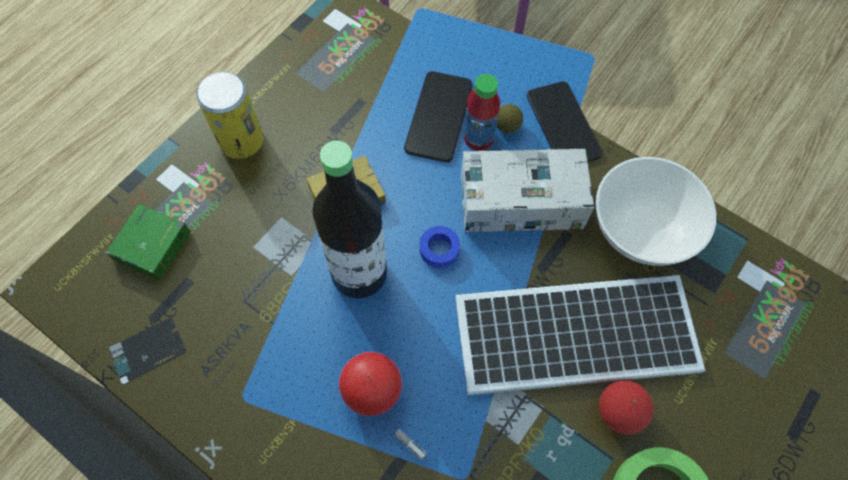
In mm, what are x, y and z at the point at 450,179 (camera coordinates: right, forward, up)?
(38, 1010, 87)

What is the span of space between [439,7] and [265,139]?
1.27 m

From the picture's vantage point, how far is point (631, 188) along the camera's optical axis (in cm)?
98.8

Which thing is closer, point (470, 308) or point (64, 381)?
point (470, 308)

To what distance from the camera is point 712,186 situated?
188.4 cm

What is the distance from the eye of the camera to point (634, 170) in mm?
973

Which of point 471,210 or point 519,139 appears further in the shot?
point 519,139

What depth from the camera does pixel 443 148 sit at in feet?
3.35

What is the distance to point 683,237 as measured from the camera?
95.9 cm

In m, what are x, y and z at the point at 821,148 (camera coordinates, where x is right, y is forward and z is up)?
(1.097, 1.937, 0.252)

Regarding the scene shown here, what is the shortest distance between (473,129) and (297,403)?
1.440 ft

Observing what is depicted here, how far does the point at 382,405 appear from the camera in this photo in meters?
0.82

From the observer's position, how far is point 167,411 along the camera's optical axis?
0.87 metres

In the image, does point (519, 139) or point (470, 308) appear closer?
point (470, 308)

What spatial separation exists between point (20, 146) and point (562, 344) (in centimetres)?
168.2

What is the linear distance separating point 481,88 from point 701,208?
33.9cm

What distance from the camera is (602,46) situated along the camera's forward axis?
207.9 cm

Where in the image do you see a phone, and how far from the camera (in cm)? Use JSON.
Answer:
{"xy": [563, 119], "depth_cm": 104.5}
